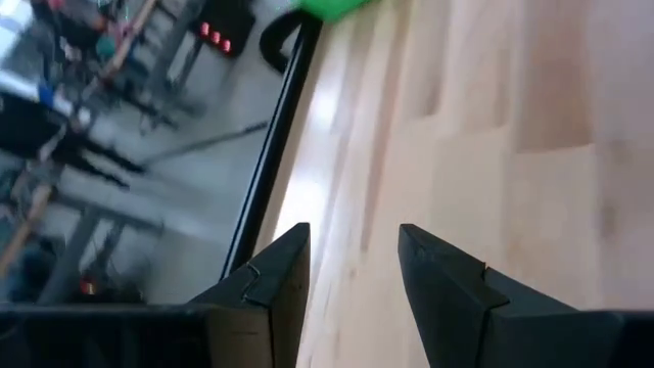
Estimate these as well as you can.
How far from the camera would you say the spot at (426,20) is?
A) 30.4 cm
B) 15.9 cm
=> A) 30.4 cm
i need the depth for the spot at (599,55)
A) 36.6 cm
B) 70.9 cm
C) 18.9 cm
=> C) 18.9 cm
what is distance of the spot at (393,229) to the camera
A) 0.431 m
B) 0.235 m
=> B) 0.235 m
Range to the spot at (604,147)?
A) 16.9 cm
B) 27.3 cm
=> A) 16.9 cm
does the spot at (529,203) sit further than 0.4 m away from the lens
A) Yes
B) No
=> B) No
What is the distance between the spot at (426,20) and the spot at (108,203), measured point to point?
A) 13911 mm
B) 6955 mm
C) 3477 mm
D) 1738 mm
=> C) 3477 mm
